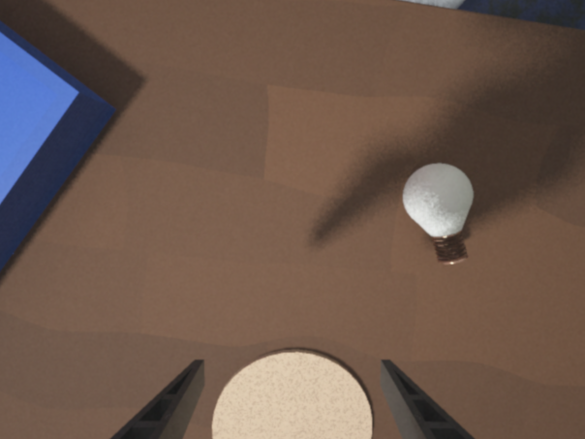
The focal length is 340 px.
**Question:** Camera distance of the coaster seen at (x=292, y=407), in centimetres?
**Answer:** 21.7 centimeters.

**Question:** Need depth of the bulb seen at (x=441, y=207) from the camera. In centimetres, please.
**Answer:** 17.6 centimeters.

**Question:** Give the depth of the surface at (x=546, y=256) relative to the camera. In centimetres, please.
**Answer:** 21.7 centimeters.

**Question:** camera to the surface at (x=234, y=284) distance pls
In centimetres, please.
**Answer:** 21.2 centimeters.

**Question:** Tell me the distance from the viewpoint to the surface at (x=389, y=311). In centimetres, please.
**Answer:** 21.7 centimeters.

